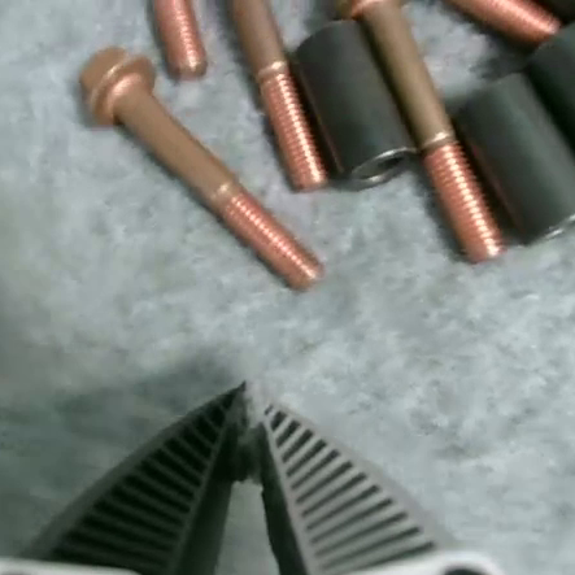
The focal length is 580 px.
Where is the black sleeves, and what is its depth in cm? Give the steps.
Position in the image: (351, 104)
Opposite edges: (316, 32), (382, 175)
Apparent span = √((382 − 316)² + (175 − 32)²) = 157 px
Physical span ≈ 3.5 cm
Depth = focal length × physical span ÷ apparent span = 580 × 3.5 ÷ 157 = 12.9 cm
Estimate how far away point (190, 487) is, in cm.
9.8
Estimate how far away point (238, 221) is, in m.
0.135
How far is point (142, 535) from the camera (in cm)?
8.5
